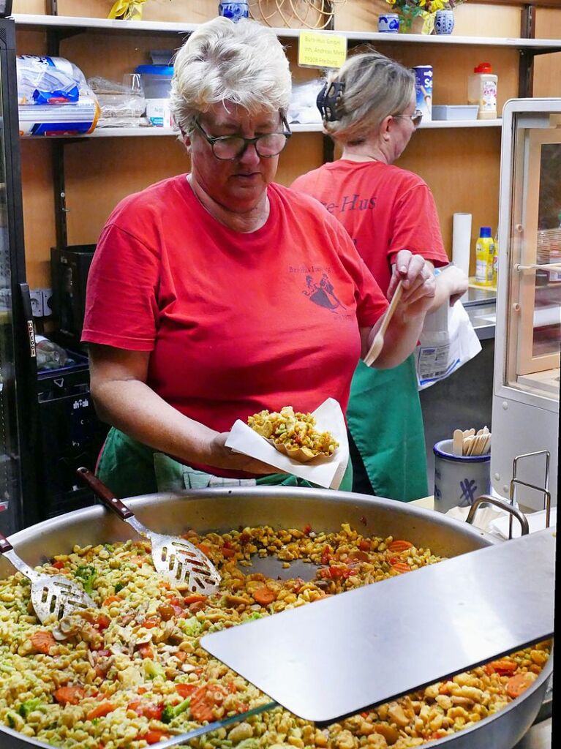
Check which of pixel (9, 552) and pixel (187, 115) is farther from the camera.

pixel (187, 115)

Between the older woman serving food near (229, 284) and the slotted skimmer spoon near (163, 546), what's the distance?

roughly 1.5 feet

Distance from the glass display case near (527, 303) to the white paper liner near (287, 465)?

roughly 2.9 feet

